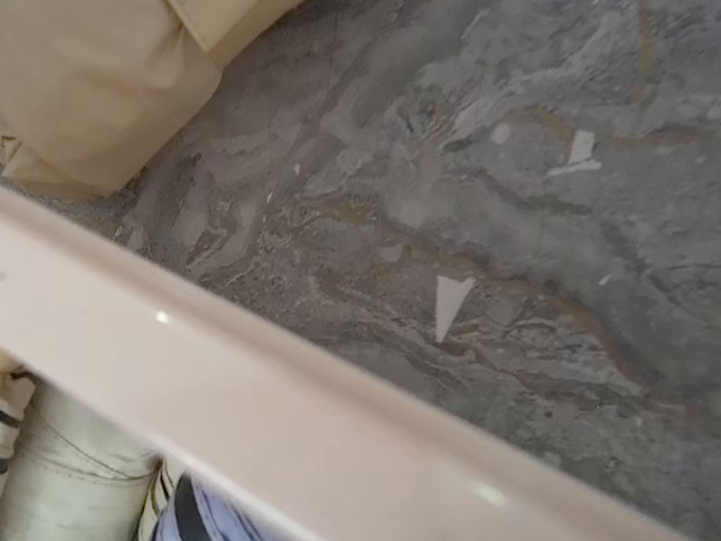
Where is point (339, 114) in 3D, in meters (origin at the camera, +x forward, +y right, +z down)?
(0.194, -0.009, -0.046)

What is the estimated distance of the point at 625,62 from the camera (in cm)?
18.1

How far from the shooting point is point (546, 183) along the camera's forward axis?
0.183 m

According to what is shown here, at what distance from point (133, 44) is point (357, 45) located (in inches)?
2.78

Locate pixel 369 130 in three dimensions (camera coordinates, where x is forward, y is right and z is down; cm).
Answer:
(19.2, 0.0, -4.0)

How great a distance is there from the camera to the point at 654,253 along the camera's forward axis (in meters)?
0.178

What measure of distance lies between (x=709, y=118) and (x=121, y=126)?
153 millimetres

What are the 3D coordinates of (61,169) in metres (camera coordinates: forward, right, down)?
(0.166, -0.093, -0.030)

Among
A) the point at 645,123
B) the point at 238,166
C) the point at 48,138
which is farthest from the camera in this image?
the point at 238,166

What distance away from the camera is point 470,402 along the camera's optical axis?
183 mm

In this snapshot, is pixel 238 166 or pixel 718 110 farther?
pixel 238 166

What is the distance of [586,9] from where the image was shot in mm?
183

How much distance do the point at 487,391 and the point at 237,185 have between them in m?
0.099

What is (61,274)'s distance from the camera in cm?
5.5

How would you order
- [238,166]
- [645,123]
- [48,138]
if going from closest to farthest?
[48,138], [645,123], [238,166]

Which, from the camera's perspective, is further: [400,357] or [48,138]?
[400,357]

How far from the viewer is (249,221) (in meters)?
0.198

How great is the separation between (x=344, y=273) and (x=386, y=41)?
0.066 meters

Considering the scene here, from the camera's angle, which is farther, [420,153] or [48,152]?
[420,153]

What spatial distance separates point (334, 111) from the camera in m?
0.194

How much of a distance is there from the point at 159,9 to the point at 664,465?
0.570 ft

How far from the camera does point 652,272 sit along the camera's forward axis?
17.7 centimetres
